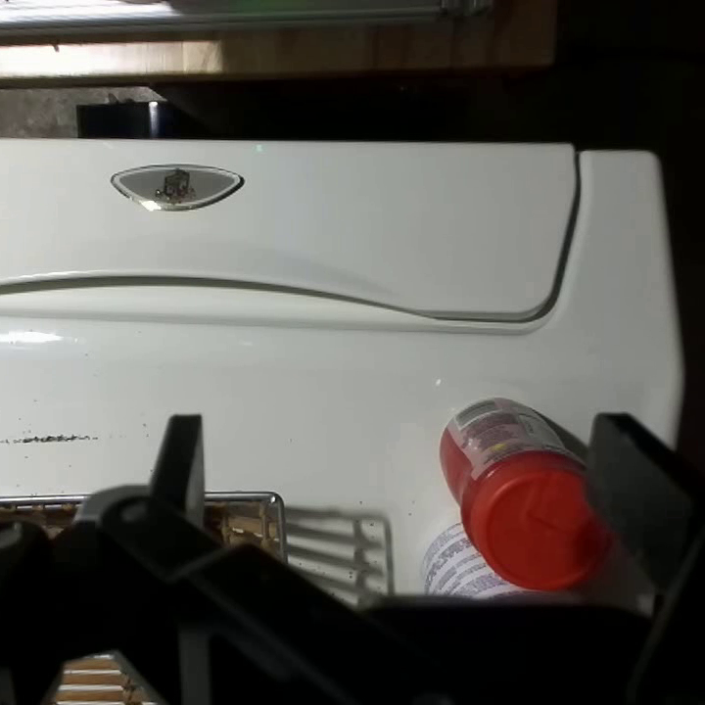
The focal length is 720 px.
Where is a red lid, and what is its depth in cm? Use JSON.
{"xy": [540, 537], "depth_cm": 36.4}
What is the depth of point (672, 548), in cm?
12.9
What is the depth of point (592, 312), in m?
0.48
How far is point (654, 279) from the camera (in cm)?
48.5
